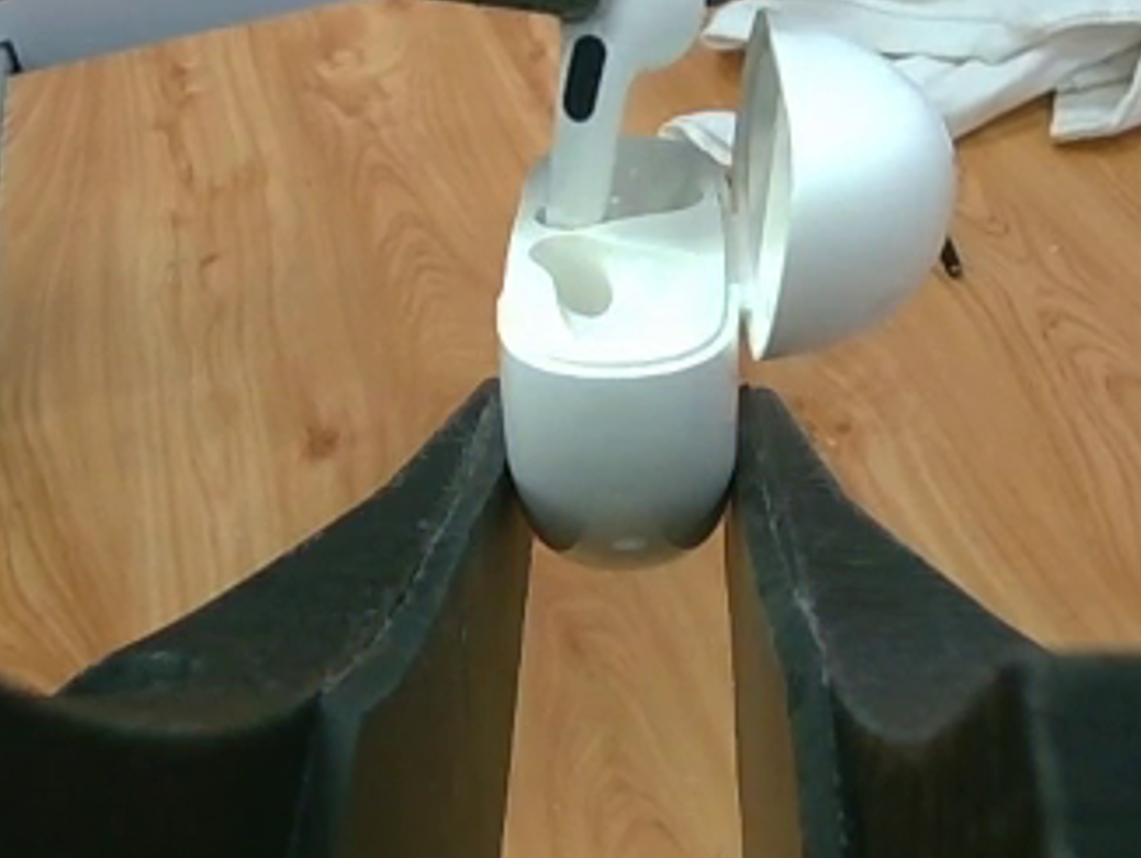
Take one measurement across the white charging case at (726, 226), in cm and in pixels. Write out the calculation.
Real size ≈ 4.7 cm
Edge pixels: (515, 478), (871, 54)
Size in the image = √((871 - 515)² + (478 - 54)²) = 554 px
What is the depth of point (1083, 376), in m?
0.466
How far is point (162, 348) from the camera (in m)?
0.515
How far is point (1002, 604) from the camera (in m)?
0.392
